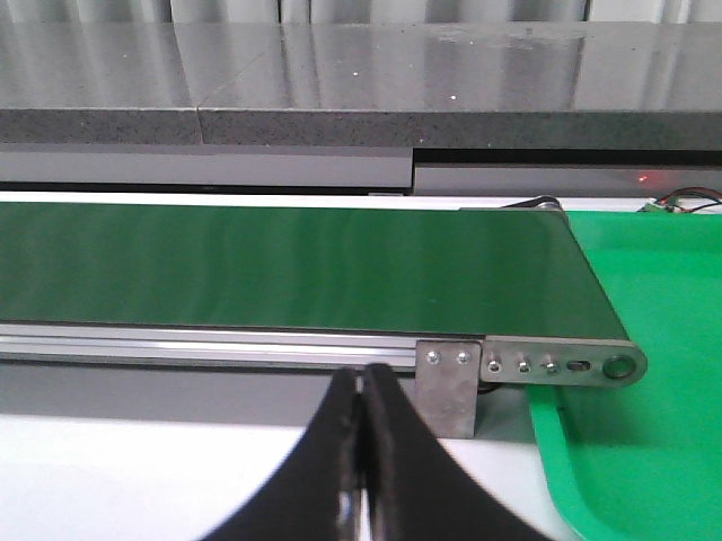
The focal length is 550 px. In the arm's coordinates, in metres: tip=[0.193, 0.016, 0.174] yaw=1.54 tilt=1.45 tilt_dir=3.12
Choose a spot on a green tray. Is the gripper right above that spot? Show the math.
Green tray: pixel (633, 453)
Spot straight below the gripper: below the image
Gap right in the image ≈ 0.132 m
Gap up in the image ≈ 0.125 m
Image right, in the arm's axes = (cos(yaw), sin(yaw)) = (cos(1.54), sin(1.54)) = (0.031, 1.000)
Image up, in the arm's axes = (-sin(yaw), cos(yaw)) = (-1.000, 0.031)
Move = gap right × image right + gap up × image up = 0.132 × (0.031, 1.000) + 0.125 × (-1.000, 0.031) = (-0.121, 0.136) m
New position = tip + move = (0.193, 0.016) + (-0.121, 0.136) = (0.072, 0.152) m
Distance to move = √((-0.121)² + 0.136²) = 0.182 m
Lined up (within 0.02 m)? 0.182 ≥ 0.02, so no
